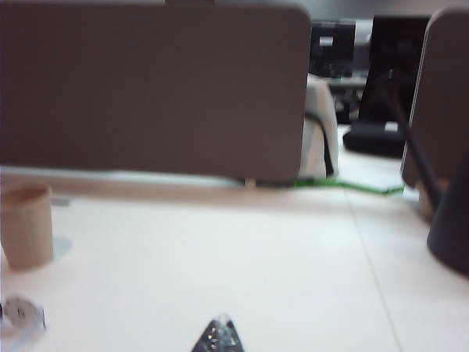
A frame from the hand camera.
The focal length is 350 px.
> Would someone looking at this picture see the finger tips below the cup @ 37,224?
Yes.
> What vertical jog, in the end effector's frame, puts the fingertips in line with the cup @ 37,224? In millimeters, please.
Down by 197 millimeters.
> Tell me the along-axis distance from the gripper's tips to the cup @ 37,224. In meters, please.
Approximately 0.29 meters.
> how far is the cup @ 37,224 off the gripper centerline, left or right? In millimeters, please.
Left by 269 millimeters.
